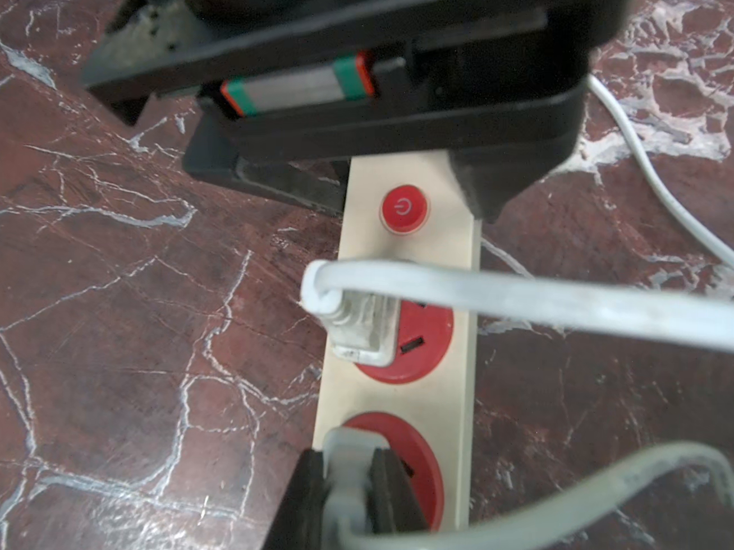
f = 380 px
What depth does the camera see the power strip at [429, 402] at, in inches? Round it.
4 in
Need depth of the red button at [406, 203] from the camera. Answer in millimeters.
129 mm
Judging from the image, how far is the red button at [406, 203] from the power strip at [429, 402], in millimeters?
59 mm
